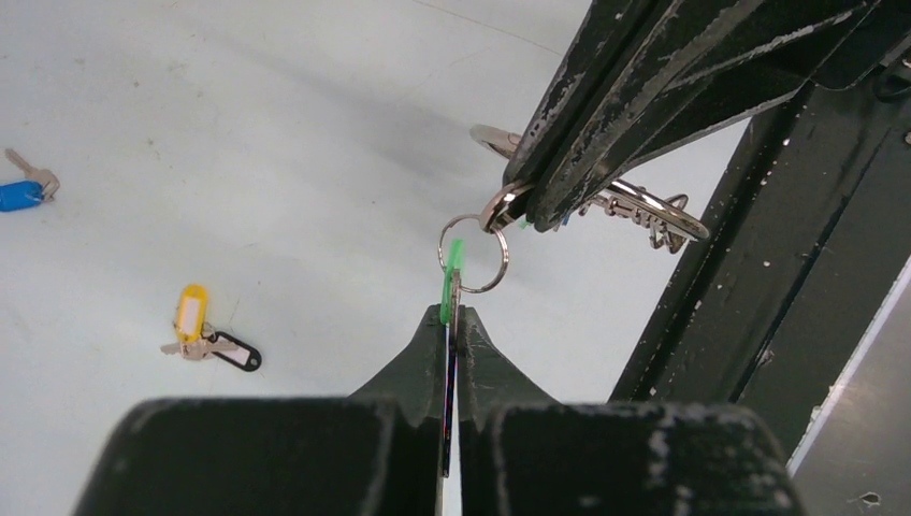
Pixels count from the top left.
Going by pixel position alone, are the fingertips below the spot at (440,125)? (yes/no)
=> Yes.
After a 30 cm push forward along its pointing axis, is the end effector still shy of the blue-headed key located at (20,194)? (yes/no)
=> No.
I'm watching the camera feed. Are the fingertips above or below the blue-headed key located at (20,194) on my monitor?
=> Below.
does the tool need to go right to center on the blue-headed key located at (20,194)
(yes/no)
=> No.
